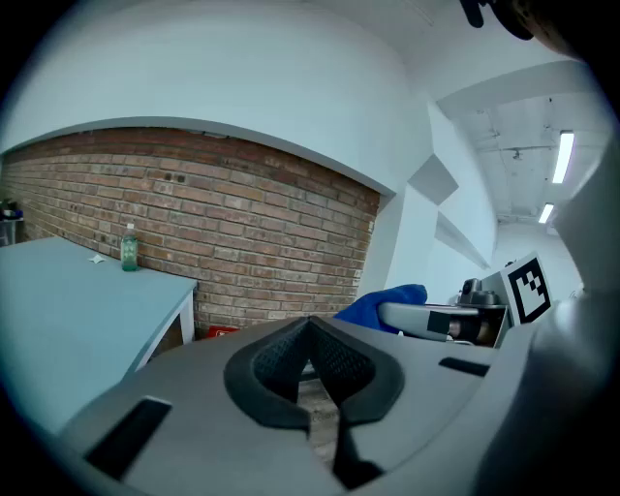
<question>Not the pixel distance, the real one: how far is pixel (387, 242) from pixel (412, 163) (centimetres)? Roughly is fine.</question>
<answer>51</answer>
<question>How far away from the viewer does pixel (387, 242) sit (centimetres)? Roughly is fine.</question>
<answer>80</answer>
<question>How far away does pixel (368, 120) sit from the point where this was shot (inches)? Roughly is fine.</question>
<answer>25</answer>
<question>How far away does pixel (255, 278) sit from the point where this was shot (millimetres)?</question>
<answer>695</answer>
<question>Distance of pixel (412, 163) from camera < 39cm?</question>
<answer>nope</answer>
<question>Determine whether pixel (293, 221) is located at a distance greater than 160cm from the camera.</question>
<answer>nope</answer>
